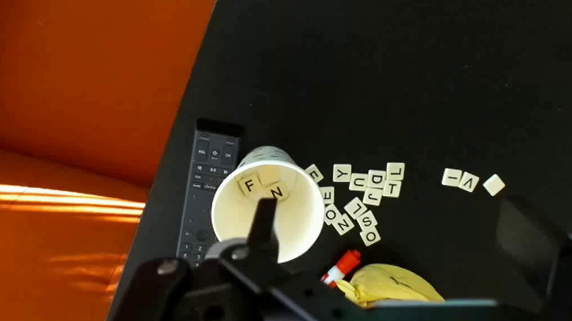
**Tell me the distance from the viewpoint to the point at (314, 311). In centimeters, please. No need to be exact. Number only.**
8

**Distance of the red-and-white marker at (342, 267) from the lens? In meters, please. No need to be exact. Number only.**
0.45

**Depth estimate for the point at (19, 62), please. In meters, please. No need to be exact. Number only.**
0.80

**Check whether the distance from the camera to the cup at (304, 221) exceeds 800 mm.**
no

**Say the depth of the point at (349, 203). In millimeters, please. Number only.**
441

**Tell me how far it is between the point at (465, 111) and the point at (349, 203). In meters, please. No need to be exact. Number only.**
0.16

